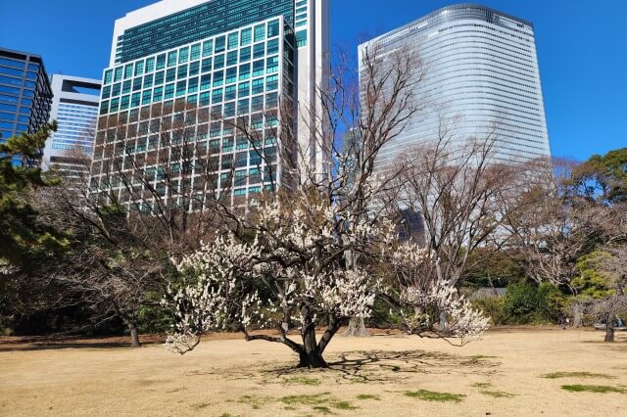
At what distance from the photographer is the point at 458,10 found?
187ft

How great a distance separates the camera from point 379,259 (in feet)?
36.3

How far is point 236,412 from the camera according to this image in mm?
5516

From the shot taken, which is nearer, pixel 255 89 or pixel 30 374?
pixel 30 374

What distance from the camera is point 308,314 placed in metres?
9.22

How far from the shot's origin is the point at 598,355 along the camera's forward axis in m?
11.3

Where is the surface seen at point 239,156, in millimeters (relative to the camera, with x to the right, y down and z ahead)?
(-5117, -3626, 28484)

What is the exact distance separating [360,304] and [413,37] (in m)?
33.3

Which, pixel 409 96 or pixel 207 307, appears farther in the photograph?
pixel 409 96

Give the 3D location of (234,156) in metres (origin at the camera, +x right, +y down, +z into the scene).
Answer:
(-5.06, -3.36, 26.42)

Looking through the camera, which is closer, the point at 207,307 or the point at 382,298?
the point at 207,307

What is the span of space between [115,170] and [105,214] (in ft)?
11.3

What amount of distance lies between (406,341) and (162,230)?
15491 millimetres

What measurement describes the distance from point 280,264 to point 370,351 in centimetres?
558

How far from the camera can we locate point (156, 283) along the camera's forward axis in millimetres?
17469

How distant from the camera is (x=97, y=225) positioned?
21.2 metres

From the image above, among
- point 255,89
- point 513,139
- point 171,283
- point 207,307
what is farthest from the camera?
point 255,89

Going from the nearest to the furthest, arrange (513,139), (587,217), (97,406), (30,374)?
1. (97,406)
2. (30,374)
3. (587,217)
4. (513,139)

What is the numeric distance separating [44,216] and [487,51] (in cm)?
5482

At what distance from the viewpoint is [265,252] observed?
10.2m

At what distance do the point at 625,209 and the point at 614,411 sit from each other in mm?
25050

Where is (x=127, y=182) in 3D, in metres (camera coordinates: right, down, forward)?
(-11.58, -1.62, 25.69)

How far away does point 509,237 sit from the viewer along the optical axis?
92.6ft
